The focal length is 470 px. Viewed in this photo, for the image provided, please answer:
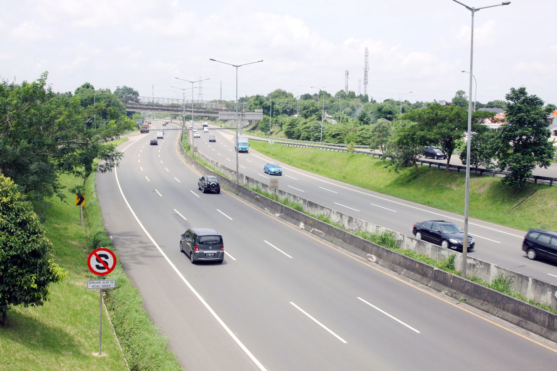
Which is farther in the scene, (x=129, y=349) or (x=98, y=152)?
(x=98, y=152)

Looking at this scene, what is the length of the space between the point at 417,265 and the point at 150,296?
10.9 meters

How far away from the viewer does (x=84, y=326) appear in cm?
1398

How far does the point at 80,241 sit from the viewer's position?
81.2ft

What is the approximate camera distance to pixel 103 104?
83.6ft

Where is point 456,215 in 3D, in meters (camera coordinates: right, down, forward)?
(13.69, 2.30, 36.25)

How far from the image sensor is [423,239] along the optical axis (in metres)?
26.7

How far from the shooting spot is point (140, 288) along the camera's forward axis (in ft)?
59.4

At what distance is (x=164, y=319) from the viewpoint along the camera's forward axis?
15.1 meters

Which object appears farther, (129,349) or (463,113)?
(463,113)

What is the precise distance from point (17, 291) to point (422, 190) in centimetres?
4228

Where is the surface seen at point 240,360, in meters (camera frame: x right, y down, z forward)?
(-1.00, 4.61, 12.40)

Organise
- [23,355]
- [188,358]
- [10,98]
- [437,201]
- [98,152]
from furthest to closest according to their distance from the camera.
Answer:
[437,201] > [98,152] > [10,98] > [188,358] > [23,355]

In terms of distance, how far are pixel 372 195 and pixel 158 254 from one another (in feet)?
85.4

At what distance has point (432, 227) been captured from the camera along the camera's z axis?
26.3 m

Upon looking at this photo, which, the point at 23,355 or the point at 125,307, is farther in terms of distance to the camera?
the point at 125,307

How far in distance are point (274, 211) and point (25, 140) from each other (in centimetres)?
1755

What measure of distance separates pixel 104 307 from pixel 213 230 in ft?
23.2

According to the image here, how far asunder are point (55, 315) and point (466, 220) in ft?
48.7

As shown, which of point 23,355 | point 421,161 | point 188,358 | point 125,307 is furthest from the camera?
point 421,161

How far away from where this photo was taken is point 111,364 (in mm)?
11734

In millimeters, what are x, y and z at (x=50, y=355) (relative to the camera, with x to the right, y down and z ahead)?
(-5345, 3985, 11039)

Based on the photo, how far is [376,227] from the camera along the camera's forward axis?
24.6m
